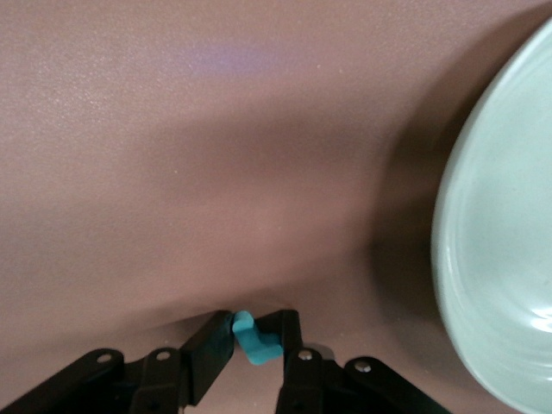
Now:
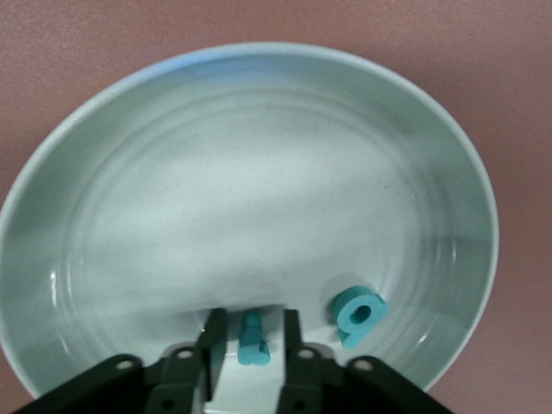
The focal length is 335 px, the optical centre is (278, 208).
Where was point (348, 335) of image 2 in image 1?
out of view
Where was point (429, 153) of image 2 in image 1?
out of view
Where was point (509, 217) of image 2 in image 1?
out of view
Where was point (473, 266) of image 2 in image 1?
out of view
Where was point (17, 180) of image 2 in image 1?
[502, 78]
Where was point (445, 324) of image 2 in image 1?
out of view
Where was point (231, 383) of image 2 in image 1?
out of view
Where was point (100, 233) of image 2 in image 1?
[484, 155]
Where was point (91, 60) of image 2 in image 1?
out of view
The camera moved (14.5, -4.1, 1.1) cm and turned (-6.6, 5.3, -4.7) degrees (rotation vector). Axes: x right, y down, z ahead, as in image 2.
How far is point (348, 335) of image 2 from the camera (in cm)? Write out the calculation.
Match in image 1: out of view, so can't triangulate
Estimated depth ≈ 16.9 cm
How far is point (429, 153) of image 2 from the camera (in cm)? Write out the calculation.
Match in image 1: out of view, so can't triangulate
Estimated depth ≈ 13.1 cm
